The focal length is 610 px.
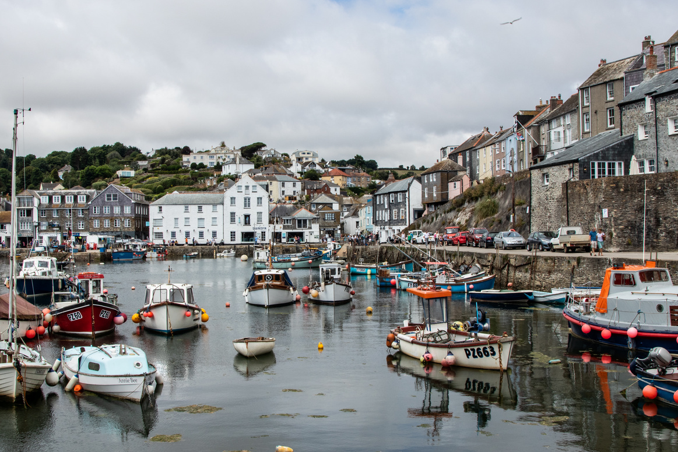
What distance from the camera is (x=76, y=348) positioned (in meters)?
21.2

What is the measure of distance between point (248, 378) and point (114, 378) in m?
4.92

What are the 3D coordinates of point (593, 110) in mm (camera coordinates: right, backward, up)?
(23159, -56123, 10559)

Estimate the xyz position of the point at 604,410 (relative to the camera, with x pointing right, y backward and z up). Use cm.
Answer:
(725, -1701, -506)

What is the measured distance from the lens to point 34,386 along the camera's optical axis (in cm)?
1879

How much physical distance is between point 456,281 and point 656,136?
1726 cm

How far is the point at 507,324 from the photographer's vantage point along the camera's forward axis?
30.6 meters

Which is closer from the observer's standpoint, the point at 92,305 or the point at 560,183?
the point at 92,305

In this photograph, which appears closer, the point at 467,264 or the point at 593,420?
the point at 593,420

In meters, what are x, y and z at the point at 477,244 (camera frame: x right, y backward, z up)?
(12.09, -54.00, -1.66)

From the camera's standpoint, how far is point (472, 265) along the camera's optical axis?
45.6 meters

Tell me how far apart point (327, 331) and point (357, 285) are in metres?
23.8

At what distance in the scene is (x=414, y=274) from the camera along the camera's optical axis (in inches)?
1945

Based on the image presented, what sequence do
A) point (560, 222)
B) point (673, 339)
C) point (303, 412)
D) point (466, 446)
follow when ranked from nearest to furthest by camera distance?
point (466, 446) → point (303, 412) → point (673, 339) → point (560, 222)

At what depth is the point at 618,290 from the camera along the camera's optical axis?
24.6 m

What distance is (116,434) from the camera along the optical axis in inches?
618

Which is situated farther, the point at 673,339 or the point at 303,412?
the point at 673,339

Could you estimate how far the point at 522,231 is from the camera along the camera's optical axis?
5380 cm

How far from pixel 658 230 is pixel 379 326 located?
18226mm

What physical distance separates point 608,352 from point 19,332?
999 inches

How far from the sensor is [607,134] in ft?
165

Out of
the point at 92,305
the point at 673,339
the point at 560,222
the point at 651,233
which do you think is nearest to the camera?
the point at 673,339

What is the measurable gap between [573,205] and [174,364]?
3133 centimetres
